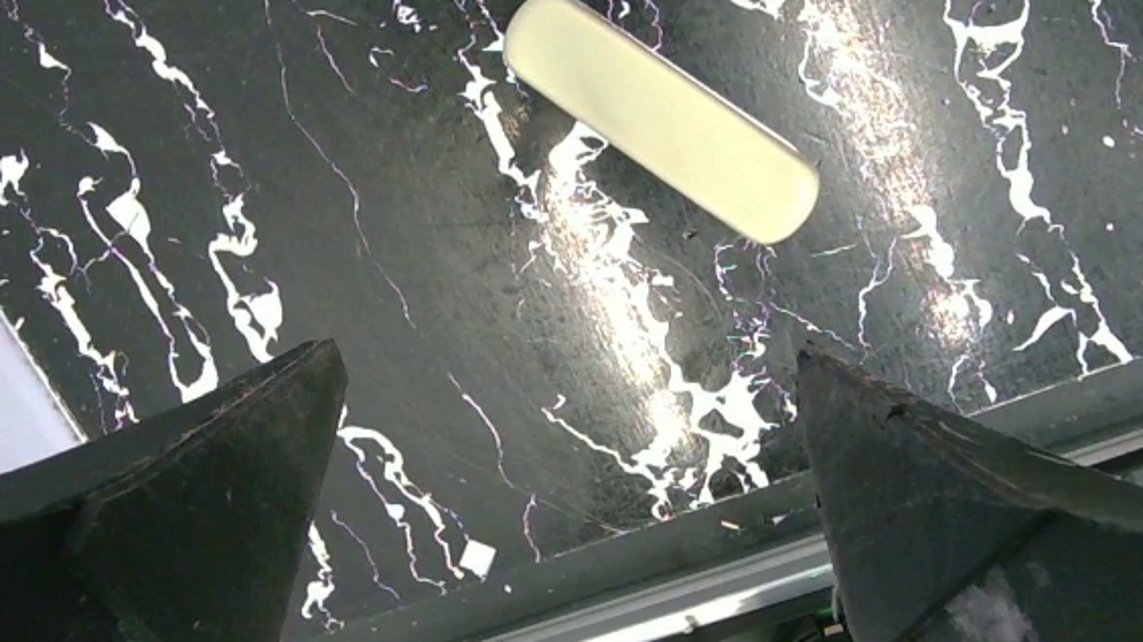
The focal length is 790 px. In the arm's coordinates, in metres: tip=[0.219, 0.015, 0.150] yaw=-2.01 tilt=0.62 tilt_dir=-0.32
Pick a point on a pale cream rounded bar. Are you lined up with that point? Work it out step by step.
Pale cream rounded bar: pixel (708, 150)
Where the gripper would land, going straight down: (602, 218)
Error right in the picture ≈ 0.032 m
Error up in the picture ≈ 0.031 m
Picture right, in the arm's axes = (cos(yaw), sin(yaw)) = (cos(-2.01), sin(-2.01)) = (-0.425, -0.905)
Picture up, in the arm's axes = (-sin(yaw), cos(yaw)) = (0.905, -0.425)
Move = error right · picture right + error up · picture up = 0.032 · (-0.425, -0.905) + 0.031 · (0.905, -0.425) = (0.014, -0.042) m
Target = tip + move = (0.219, 0.015) + (0.014, -0.042) = (0.233, -0.027) m
Length of the move = √(0.014² + (-0.042)²) = 0.044 m
Lined up (within 0.02 m)? 0.044 ≥ 0.02, so no
